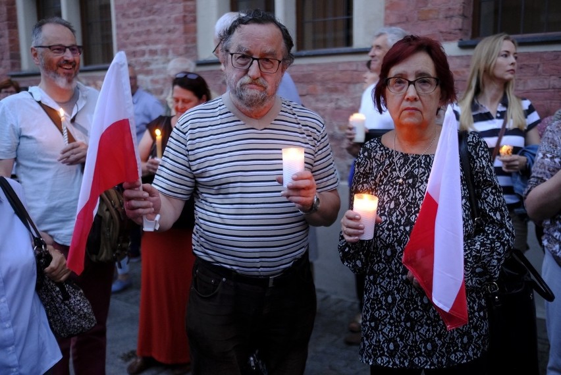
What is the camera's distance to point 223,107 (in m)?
2.45

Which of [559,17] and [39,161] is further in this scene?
[559,17]

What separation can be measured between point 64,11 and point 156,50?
7.81 feet

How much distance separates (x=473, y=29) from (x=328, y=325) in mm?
2948

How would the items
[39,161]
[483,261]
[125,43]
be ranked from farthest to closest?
[125,43]
[39,161]
[483,261]

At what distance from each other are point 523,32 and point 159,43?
4.36 metres

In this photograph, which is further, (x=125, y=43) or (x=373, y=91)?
(x=125, y=43)

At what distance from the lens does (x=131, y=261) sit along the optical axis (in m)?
6.54

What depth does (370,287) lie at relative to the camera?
234 cm

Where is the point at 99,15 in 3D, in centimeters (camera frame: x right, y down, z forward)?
(-280, -265, 829)

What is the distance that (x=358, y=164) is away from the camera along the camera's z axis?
240cm

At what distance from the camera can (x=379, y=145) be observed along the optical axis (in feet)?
7.82

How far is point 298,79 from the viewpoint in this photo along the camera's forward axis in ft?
19.0

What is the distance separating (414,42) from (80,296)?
6.22ft

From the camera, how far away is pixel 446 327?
2166 mm

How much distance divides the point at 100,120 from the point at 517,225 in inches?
115

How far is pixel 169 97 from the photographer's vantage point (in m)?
4.41

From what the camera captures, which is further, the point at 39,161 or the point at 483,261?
the point at 39,161

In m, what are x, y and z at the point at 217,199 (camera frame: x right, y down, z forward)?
(-0.28, 0.05, 2.38)

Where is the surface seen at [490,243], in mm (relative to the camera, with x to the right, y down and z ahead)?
(832, 222, 2135)

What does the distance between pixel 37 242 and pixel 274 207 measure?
1.02 metres

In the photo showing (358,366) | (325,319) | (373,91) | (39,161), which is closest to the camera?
(373,91)

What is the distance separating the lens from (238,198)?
7.69 ft
